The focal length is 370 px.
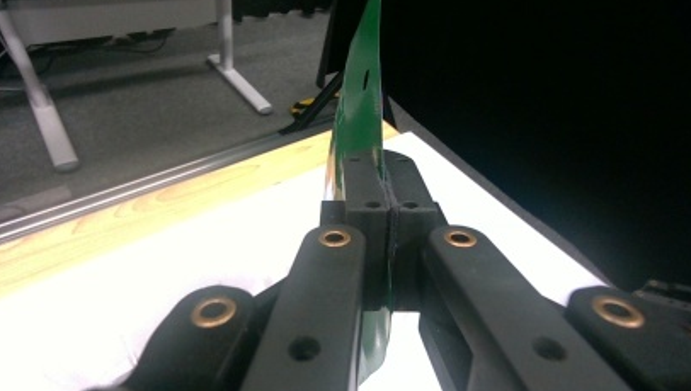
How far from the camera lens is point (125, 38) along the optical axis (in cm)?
186.9

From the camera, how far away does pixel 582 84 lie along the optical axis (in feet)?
2.629

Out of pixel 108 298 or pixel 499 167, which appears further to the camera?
pixel 499 167

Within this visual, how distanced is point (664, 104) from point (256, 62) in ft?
5.833

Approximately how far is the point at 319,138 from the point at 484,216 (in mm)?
271

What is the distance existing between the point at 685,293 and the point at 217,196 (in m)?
0.498

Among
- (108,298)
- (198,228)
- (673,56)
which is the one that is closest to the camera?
(108,298)

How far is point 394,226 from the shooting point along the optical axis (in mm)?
88

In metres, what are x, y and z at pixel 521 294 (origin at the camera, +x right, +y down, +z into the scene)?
(0.029, 0.016, 0.060)

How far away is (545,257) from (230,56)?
1.675m

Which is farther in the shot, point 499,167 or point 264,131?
point 264,131

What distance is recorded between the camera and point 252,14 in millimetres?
2267

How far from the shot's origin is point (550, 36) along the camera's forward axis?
839mm

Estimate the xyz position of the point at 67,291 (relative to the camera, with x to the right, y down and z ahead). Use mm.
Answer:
(-252, 87, 337)

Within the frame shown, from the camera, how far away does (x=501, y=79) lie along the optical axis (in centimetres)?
98.2

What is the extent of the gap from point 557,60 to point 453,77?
0.336m

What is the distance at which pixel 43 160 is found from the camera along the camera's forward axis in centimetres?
126.2

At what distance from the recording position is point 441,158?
1.892 feet

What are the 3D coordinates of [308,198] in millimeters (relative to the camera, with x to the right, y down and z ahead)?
(-46, 3, 471)

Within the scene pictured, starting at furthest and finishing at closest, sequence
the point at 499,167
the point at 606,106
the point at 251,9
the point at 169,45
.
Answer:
the point at 251,9, the point at 169,45, the point at 499,167, the point at 606,106

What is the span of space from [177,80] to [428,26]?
118.1 centimetres

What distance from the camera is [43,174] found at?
122.6 centimetres

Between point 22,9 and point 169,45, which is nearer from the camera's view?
point 22,9
